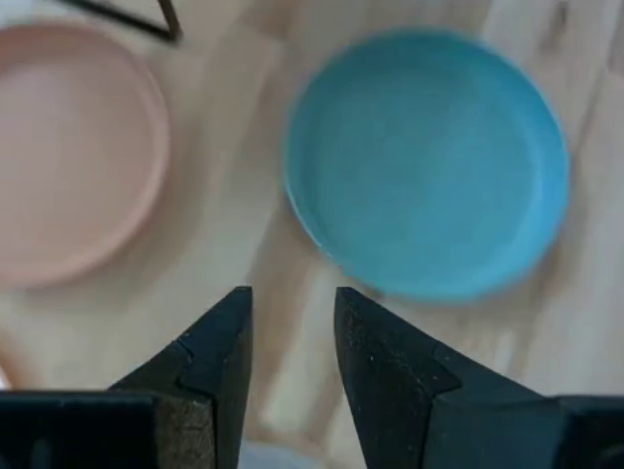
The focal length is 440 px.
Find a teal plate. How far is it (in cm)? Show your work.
Pixel: (427, 158)
Edges: (285, 165), (568, 165)
Size in the image = 568 - 285 = 283 px
Physical size ≈ 18.7 cm
Distance = focal length * physical size / size in the image = 440 * 18.7 / 283 = 29.1 cm
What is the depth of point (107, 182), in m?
0.297
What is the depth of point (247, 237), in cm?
29.2
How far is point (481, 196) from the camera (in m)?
0.295
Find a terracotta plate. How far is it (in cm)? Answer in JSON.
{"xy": [30, 160], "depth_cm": 30.1}
